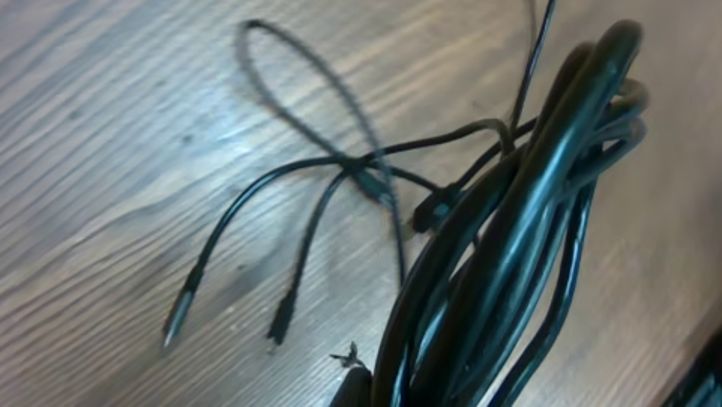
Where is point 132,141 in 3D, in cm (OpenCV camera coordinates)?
(-12.6, -3.4, 28.4)

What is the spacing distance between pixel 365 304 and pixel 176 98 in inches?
6.57

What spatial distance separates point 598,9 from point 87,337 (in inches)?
16.62

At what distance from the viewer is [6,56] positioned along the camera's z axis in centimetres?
27.1

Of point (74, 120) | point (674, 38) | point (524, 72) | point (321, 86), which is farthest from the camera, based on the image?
point (674, 38)

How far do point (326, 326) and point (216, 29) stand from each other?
0.191 metres

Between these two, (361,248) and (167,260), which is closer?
(167,260)

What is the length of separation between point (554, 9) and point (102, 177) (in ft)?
1.091

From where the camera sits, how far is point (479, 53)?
0.349m

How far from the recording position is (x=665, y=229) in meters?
0.387

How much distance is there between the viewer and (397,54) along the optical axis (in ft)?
1.086

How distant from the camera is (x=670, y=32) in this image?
402 millimetres

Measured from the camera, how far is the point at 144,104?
287 millimetres

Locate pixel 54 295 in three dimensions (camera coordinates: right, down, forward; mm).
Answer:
(-161, 49, 269)

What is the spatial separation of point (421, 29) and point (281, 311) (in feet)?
0.686

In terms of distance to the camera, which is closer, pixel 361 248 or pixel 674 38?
pixel 361 248

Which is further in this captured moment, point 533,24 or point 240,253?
point 533,24

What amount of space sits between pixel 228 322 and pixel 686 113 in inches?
15.92

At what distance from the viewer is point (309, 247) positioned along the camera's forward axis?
0.307 metres

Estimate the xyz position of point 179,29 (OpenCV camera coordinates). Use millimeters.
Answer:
(-104, -101, 295)

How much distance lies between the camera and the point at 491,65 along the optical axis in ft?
1.152

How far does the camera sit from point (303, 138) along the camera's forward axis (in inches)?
12.21

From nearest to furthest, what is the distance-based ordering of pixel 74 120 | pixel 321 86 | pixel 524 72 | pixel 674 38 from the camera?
pixel 74 120 → pixel 321 86 → pixel 524 72 → pixel 674 38
